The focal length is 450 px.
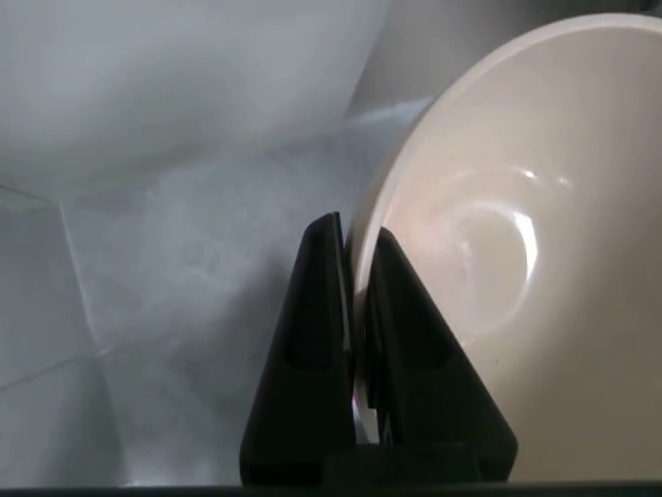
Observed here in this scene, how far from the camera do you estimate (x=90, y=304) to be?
0.671 m

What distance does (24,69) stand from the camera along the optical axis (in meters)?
0.289

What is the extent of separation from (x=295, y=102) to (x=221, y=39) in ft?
0.580

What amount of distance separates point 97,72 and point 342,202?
1.541 ft

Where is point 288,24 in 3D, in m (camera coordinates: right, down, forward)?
(-0.032, -0.167, 0.335)

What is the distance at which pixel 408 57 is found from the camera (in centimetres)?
65.1

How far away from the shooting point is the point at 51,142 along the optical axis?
1.327 feet

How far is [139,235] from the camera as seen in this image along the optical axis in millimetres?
688

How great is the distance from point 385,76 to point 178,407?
1.917 feet

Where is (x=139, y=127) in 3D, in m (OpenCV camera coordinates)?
(-0.186, -0.118, 0.434)

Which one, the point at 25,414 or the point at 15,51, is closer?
the point at 15,51

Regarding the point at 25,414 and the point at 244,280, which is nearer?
the point at 25,414

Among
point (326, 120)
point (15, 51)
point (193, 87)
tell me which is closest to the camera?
point (15, 51)

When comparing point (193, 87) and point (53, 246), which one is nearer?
point (193, 87)

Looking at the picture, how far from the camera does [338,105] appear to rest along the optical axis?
55.6 centimetres

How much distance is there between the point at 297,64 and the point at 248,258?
37.0 cm

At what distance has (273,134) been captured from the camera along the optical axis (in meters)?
0.592

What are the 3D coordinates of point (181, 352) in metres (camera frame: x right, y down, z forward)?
(-0.233, 0.162, 0.690)

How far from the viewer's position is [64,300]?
24.25 inches

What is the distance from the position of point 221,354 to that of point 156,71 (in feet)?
1.536

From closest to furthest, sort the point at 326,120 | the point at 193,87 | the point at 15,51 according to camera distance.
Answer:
the point at 15,51 < the point at 193,87 < the point at 326,120

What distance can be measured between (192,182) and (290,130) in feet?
0.668

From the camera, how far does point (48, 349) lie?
54.7 centimetres
